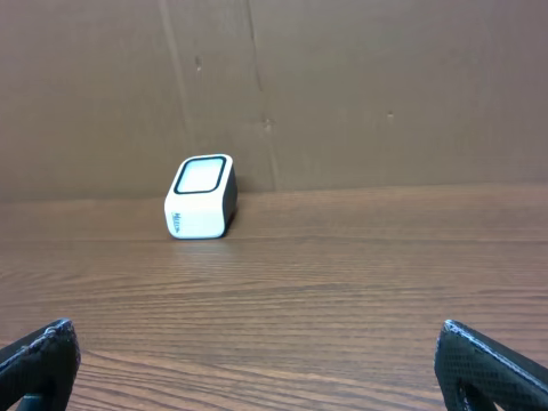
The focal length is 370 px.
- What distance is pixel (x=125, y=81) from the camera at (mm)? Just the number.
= 656
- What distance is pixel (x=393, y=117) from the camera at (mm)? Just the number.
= 575
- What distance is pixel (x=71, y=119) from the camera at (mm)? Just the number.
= 720
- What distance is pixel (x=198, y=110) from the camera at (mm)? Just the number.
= 646
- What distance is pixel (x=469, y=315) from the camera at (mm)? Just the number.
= 345
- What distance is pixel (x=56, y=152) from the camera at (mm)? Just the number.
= 765
